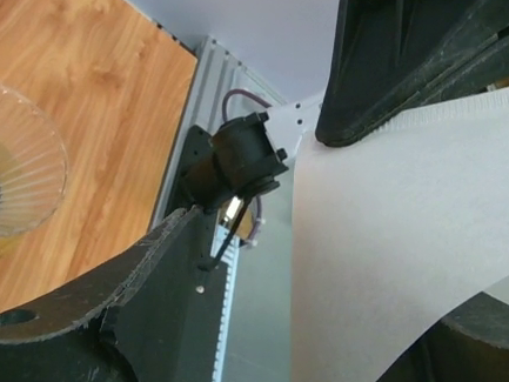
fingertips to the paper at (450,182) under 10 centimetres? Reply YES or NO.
YES
